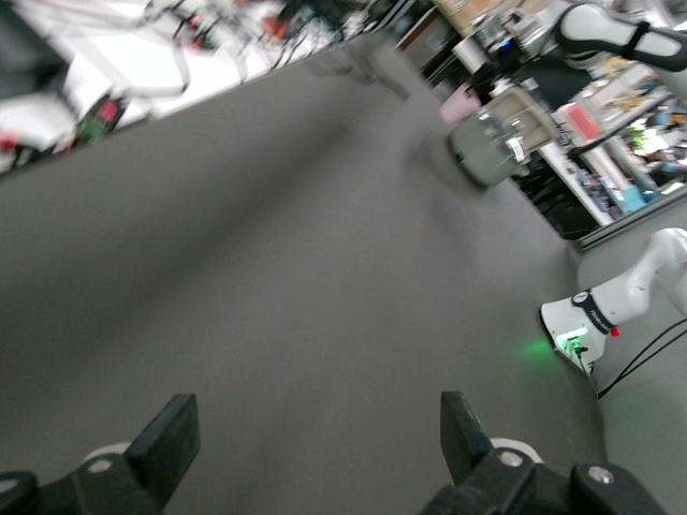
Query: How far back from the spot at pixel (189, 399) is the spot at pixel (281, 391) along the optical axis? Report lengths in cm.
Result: It's 37.8 centimeters deeper.
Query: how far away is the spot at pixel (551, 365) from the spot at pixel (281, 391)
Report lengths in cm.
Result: It's about 81.0 centimeters.
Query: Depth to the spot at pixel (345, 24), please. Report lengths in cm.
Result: It's about 129.8 centimeters away.
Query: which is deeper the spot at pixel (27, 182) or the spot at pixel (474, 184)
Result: It would be the spot at pixel (474, 184).
